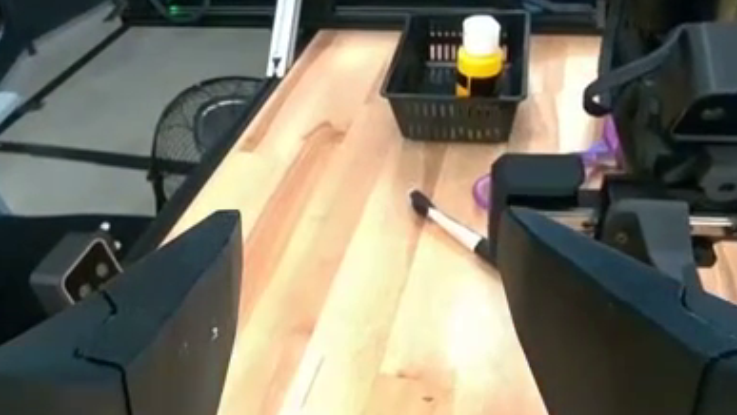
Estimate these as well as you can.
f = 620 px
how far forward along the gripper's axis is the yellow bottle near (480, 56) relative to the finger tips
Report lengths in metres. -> 0.358 metres.
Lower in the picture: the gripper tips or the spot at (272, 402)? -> The spot at (272, 402).
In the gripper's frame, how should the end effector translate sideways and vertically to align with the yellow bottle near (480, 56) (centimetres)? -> 10.3 centimetres to the right, 5.1 centimetres down.
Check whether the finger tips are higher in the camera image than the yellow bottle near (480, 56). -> No.
